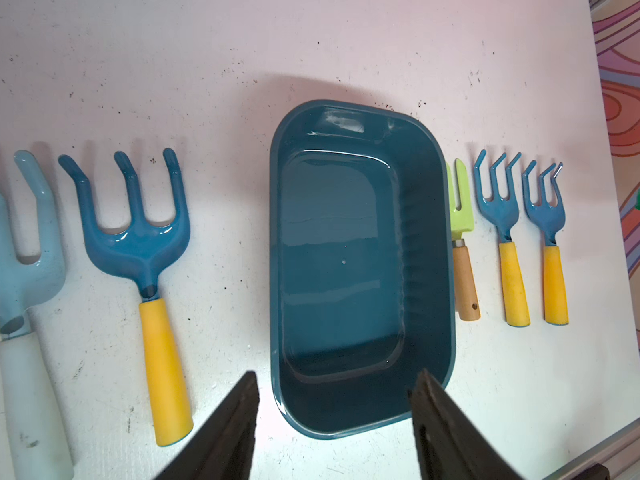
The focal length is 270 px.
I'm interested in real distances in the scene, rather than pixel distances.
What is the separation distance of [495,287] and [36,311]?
45.8 cm

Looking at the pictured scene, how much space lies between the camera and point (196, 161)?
9.60 inches

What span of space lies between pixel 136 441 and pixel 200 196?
0.188 m

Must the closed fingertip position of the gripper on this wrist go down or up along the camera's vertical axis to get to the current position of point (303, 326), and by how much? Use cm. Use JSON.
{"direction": "down", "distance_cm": 2.8}

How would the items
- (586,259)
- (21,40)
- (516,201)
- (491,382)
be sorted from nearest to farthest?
(21,40)
(491,382)
(516,201)
(586,259)

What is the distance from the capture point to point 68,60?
0.221m

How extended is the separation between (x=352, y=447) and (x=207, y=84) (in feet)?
1.172

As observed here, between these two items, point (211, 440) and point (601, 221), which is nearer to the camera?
point (211, 440)

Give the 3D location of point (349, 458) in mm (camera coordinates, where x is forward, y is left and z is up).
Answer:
(270, -30, -205)

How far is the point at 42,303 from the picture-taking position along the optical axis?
0.207 metres

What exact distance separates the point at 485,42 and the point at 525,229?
0.844ft

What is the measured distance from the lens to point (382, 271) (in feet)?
0.947

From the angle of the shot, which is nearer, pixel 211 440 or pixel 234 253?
pixel 211 440

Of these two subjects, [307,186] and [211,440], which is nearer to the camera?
[211,440]

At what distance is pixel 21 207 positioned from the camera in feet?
0.680

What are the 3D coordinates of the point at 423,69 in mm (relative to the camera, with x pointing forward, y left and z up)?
(329, -132, 203)

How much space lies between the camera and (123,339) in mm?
221

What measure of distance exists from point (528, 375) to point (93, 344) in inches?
19.08

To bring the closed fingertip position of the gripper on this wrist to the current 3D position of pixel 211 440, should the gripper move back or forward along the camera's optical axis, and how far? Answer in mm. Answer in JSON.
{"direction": "back", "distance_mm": 29}

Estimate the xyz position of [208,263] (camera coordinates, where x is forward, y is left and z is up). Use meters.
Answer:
(0.242, 0.097, -0.019)

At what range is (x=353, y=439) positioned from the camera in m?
0.273

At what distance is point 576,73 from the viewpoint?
1.400 ft

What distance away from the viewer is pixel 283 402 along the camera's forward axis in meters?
0.191

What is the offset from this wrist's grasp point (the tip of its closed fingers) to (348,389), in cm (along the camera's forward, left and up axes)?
(15.6, -2.2, -8.1)

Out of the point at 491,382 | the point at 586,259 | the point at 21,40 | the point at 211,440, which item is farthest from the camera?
the point at 586,259

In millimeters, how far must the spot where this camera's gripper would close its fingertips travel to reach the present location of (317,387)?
174

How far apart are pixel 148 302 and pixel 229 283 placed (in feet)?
0.197
